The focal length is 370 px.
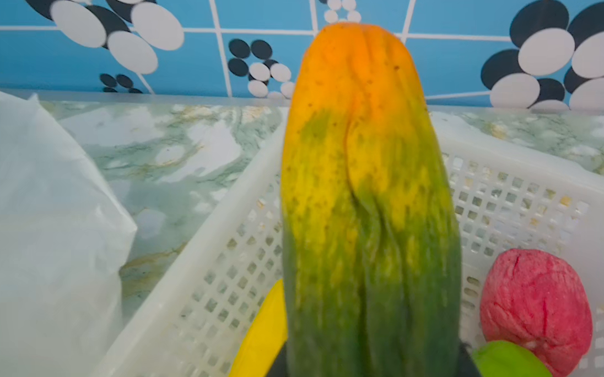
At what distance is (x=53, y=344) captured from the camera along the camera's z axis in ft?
0.725

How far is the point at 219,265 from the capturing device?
9.57 inches

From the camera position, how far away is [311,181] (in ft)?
0.251

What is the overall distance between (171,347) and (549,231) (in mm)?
247

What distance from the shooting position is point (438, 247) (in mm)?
74

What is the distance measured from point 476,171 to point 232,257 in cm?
17.1

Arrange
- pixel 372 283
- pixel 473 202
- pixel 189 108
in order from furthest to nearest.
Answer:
pixel 189 108 > pixel 473 202 > pixel 372 283

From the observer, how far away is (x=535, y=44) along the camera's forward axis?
0.336 meters

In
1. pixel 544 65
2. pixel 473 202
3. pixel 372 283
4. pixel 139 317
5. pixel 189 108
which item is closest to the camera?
pixel 372 283

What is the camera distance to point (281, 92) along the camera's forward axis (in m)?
0.460

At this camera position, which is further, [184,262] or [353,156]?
[184,262]

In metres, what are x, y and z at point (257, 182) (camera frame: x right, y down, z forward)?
(-0.026, -0.005, 0.253)

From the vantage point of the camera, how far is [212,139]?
41.9 centimetres

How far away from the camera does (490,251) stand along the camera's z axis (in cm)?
28.2

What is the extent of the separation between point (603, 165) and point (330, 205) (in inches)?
14.93

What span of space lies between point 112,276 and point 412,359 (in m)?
0.209

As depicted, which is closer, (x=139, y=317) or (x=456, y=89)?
(x=139, y=317)

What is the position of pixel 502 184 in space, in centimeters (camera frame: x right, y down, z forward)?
(14.0, -0.2, 23.8)

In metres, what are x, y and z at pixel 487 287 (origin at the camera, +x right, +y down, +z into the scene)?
(0.125, 0.062, 0.237)

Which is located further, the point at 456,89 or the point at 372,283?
the point at 456,89

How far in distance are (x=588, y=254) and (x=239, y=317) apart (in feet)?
0.778

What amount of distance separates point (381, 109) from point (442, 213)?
0.025 m

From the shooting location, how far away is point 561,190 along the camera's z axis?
215mm
